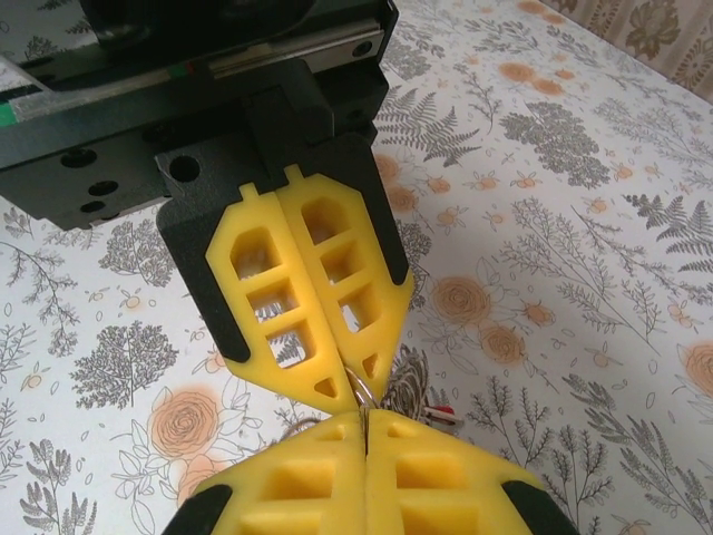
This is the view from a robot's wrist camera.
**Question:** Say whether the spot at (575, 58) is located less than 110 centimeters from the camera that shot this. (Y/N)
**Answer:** Y

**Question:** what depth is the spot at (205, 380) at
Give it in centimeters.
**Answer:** around 26.9 centimeters

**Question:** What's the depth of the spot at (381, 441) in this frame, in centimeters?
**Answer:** around 7.6 centimeters

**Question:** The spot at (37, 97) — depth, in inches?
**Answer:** around 3.4 inches

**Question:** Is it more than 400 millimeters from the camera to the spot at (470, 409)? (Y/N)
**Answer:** N

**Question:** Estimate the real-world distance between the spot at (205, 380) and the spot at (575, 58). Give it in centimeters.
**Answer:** around 54.2 centimeters

